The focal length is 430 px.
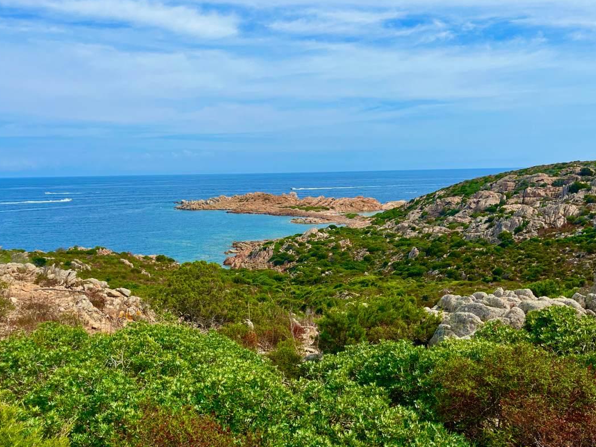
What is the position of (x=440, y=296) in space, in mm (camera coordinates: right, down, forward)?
(9196, 4705, 27641)

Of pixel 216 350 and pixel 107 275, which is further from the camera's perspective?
pixel 107 275

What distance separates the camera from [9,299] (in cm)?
2040

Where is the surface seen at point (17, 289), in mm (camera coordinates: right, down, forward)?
(-15992, 3746, 23822)

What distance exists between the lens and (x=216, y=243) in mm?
69832

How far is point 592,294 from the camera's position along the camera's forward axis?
16958 mm

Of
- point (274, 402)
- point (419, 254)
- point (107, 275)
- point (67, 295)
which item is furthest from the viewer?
point (419, 254)

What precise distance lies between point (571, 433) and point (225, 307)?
629 inches

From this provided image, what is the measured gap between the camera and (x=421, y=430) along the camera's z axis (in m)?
7.99

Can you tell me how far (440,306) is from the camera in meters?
20.8

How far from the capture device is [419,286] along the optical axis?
3364 cm

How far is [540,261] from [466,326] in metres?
25.2

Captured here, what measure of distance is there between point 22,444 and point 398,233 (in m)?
57.5

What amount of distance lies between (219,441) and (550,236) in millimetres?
44050

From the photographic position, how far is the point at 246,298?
84.5 ft

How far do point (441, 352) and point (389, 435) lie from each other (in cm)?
387

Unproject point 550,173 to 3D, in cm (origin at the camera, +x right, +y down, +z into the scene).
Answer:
(3778, -748, 6465)

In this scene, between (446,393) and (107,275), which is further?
(107,275)

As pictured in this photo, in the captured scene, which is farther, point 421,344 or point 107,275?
point 107,275

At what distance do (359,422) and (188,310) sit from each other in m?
14.0

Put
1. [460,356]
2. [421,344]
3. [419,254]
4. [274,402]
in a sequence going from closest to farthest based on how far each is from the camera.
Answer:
[274,402], [460,356], [421,344], [419,254]

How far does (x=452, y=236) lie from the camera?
50.5 metres

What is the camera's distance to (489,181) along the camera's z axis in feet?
236
